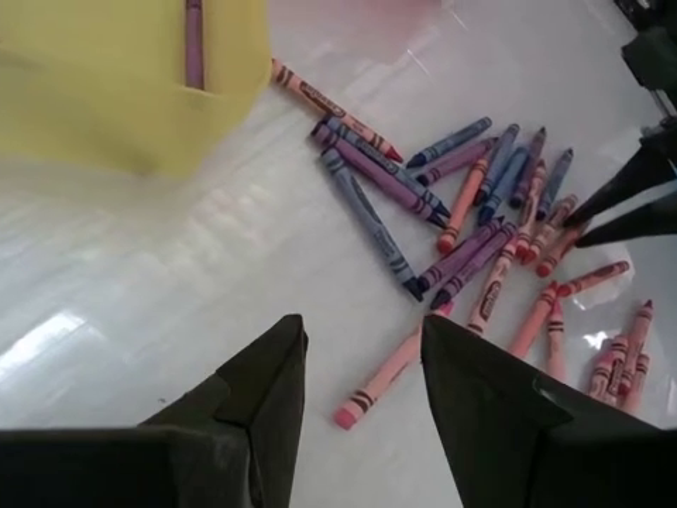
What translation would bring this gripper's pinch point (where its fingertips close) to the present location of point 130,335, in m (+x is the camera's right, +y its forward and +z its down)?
(-0.082, 0.054, 0.009)

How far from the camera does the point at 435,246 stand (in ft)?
0.874

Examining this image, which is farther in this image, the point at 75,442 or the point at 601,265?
the point at 601,265

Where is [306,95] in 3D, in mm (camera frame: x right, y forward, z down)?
(-18, 249, -86)

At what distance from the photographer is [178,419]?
0.060 m

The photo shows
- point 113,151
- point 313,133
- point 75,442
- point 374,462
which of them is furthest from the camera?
point 313,133

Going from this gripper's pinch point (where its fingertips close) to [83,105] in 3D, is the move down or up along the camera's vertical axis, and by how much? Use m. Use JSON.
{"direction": "up", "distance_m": 0.067}

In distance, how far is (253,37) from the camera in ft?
0.554

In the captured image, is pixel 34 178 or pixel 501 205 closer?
pixel 34 178

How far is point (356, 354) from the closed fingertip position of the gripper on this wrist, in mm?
105

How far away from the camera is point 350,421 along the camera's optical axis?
19.2cm

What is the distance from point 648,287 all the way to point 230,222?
34.6 cm

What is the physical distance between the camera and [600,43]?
1.692ft

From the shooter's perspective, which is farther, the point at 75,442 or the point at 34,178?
the point at 34,178

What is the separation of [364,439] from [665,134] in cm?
26.3

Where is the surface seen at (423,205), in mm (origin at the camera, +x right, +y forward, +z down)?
(48, 261, -27)

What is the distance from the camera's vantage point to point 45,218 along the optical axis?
16.4 cm

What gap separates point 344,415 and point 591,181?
0.316 m

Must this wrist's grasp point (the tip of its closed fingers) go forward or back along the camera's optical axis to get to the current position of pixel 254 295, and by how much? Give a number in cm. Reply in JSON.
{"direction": "forward", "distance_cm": 8.7}

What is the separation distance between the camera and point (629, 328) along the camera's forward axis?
0.339m

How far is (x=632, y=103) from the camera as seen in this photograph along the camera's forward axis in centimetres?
50.0

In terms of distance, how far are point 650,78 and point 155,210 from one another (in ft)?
0.944

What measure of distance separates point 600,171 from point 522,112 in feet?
0.308

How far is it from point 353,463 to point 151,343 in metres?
0.096

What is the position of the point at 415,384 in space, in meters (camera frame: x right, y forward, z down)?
(0.037, 0.222, 0.063)

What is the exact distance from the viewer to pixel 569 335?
0.981 ft

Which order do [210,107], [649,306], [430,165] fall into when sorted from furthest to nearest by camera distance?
1. [649,306]
2. [430,165]
3. [210,107]
